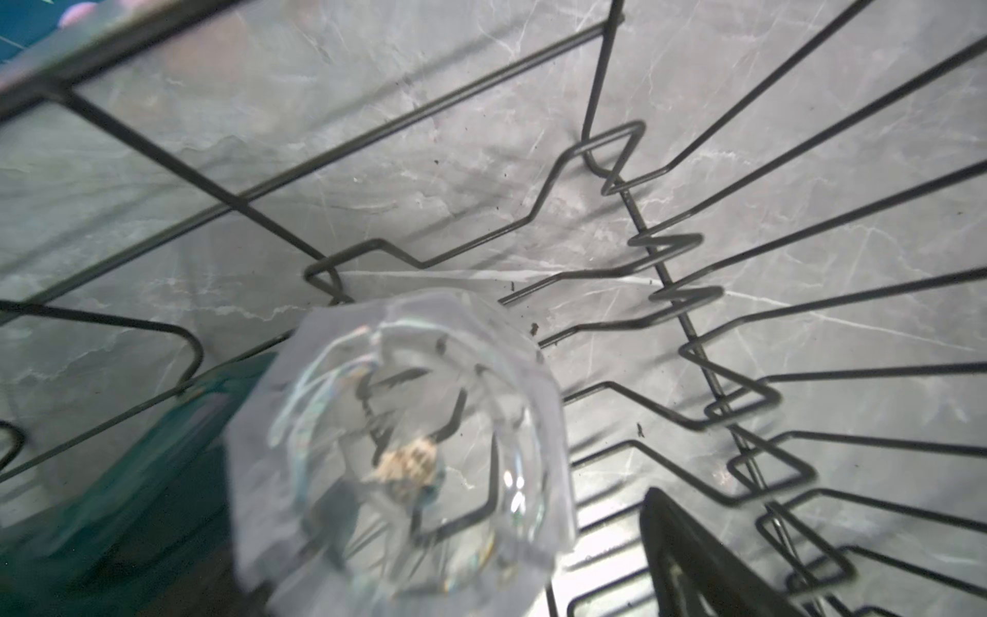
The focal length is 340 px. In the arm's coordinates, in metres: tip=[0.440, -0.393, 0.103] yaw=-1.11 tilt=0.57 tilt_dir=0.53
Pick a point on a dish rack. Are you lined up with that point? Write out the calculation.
Dish rack: pixel (680, 296)
Going straight down, the gripper lands at: (477, 436)
Offset right in the picture ~ 0.103 m
Offset up in the picture ~ 0.066 m
Picture right, in the arm's axes = (cos(yaw), sin(yaw)) = (cos(-1.11), sin(-1.11)) = (0.445, -0.896)
Picture up, in the arm's axes = (-sin(yaw), cos(yaw)) = (0.896, 0.445)
Move = offset right * picture right + offset up * picture up = 0.103 * (0.445, -0.896) + 0.066 * (0.896, 0.445) = (0.105, -0.063) m
New position = tip + move = (0.440, -0.393) + (0.105, -0.063) = (0.545, -0.456) m
Distance to move = sqrt(0.105**2 + (-0.063)**2) = 0.122 m
Lined up (within 0.02 m)? 0.122 >= 0.02, so no
